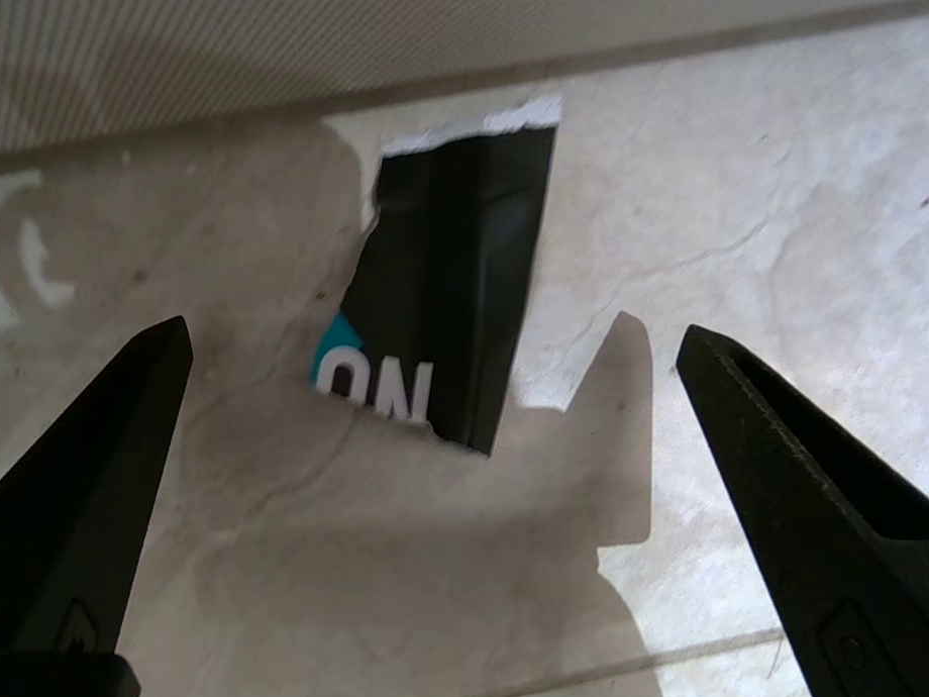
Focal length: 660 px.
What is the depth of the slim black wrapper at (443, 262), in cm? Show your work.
True span: about 5.3 cm
Edge pixels: (410, 407), (473, 136)
Span in pixels = sqrt((473 - 410)^2 + (407 - 136)^2) = 278 px
Distance = focal length * true span / span in pixels = 660 * 5.3 / 278 = 12.6 cm
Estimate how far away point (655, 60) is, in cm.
13.2
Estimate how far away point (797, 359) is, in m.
0.136
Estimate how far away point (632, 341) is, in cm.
13.3
